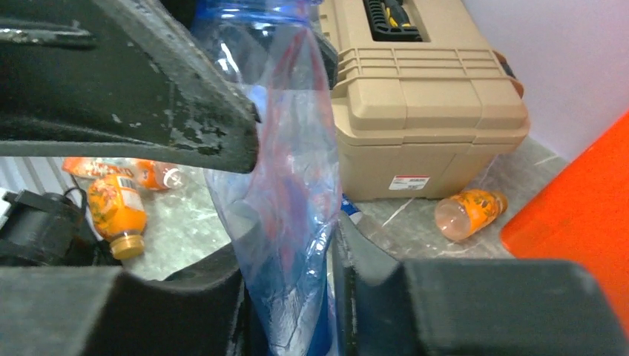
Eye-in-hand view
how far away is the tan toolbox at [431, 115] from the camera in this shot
roughly 14 inches

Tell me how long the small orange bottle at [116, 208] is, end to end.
roughly 5 inches

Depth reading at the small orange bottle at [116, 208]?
roughly 17 inches

